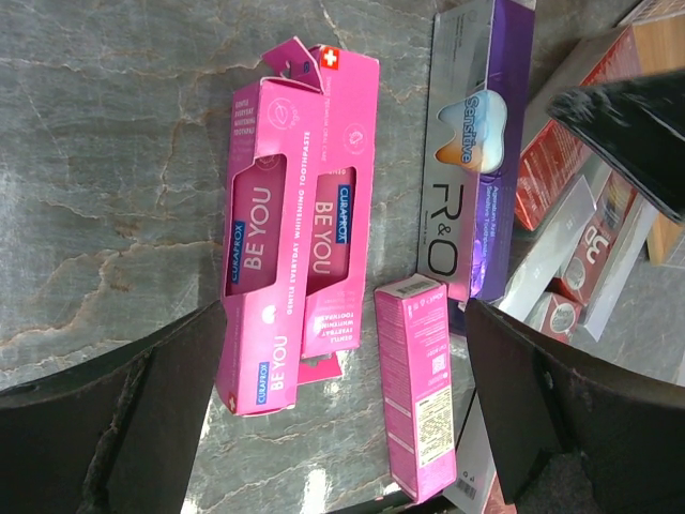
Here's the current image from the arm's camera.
- the bright pink toothpaste box near [274, 152] lateral side relative to the gripper: Left.
- TCP advance needed to reach the bright pink toothpaste box near [274, 152]: 7.6 centimetres.
